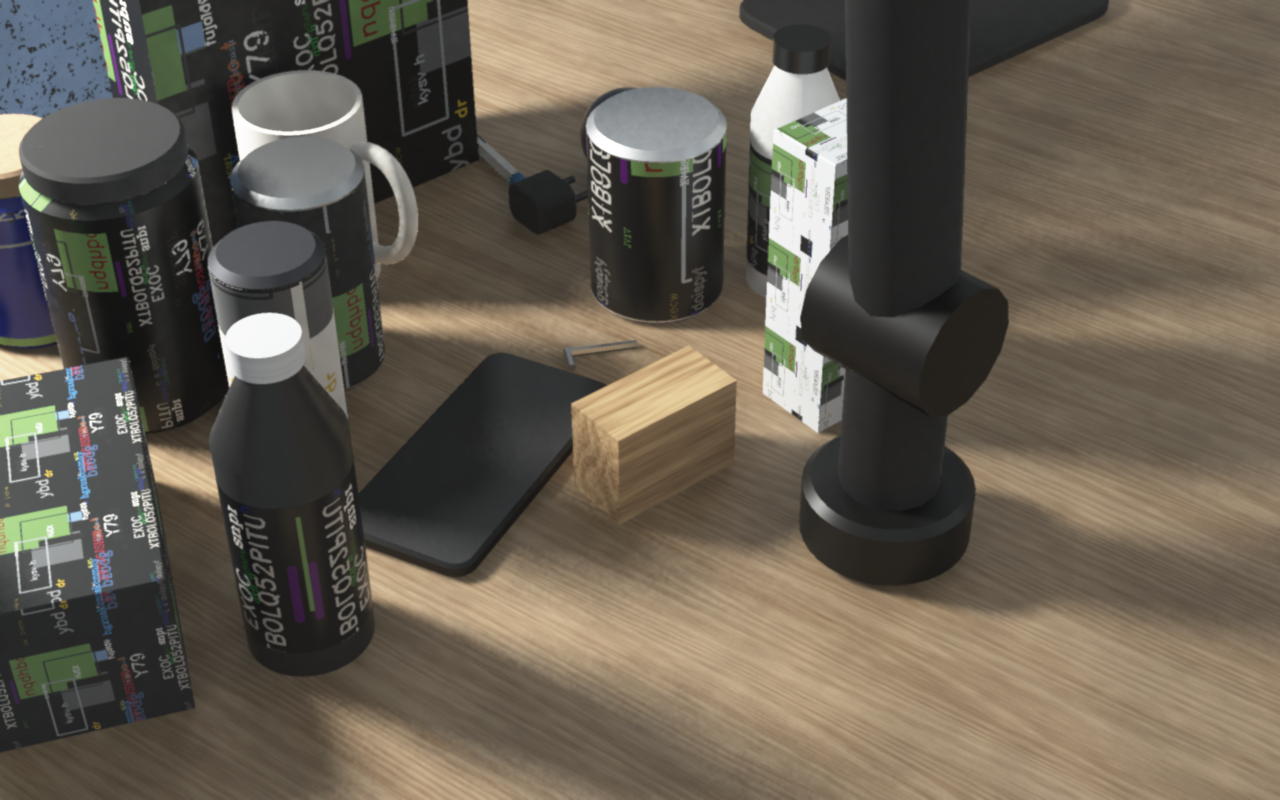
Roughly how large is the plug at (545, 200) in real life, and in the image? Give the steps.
True span ~ 3.9 cm
Edge pixels: (512, 214), (572, 190)
Apparent span = sqrt((572 - 512)**2 + (214 - 190)**2) = 65 px
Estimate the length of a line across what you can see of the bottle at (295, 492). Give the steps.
True span ~ 5.6 cm
Edge pixels: (221, 505), (356, 483)
Apparent span = sqrt((356 - 221)**2 + (505 - 483)**2) = 137 px
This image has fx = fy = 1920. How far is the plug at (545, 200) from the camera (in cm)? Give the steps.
Distance from the camera = focal length * true span / apparent span = 1920 * 3.9 / 65 = 115.2 cm
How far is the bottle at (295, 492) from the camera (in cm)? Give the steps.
Distance from the camera = focal length * true span / apparent span = 1920 * 5.6 / 137 = 78.5 cm
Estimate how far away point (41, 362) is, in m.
1.03
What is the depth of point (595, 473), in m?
0.92
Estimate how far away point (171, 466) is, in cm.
95.9
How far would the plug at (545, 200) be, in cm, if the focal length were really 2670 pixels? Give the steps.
Distance from the camera = focal length * true span / apparent span = 2670 * 3.9 / 65 = 160.2 cm
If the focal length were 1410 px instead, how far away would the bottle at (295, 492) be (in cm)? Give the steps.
Distance from the camera = focal length * true span / apparent span = 1410 * 5.6 / 137 = 57.6 cm
